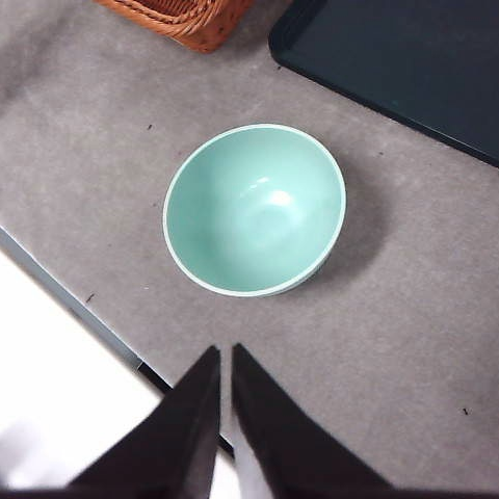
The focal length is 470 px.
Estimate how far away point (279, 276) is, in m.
0.324
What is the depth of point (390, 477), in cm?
27.8
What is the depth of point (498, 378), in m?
0.279
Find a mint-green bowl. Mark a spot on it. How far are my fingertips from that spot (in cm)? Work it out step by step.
Where the fingertips would meet: pixel (227, 360), depth ~ 12.3 cm
Mint-green bowl: pixel (256, 208), depth ~ 35.8 cm
Ahead = object depth - fingertip depth = 35.8 - 12.3 = 23.5 cm
Right of the fingertips ~ 2.4 cm
Down from the fingertips ~ -6.0 cm
Distance = sqrt(ahead**2 + right**2 + down**2) = sqrt(23.5**2 + 2.4**2 + (-6.0)**2) = 24.4 cm
